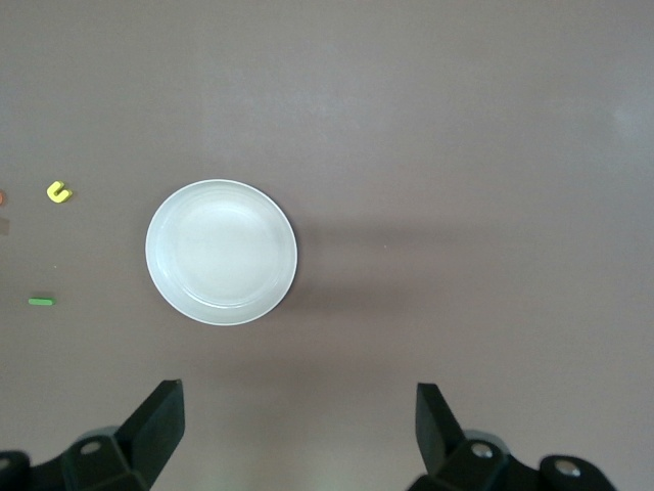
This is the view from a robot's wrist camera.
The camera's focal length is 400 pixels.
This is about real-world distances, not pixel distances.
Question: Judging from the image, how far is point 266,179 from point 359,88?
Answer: 16.8 centimetres.

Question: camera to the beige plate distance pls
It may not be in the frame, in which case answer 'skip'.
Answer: 54.1 centimetres.

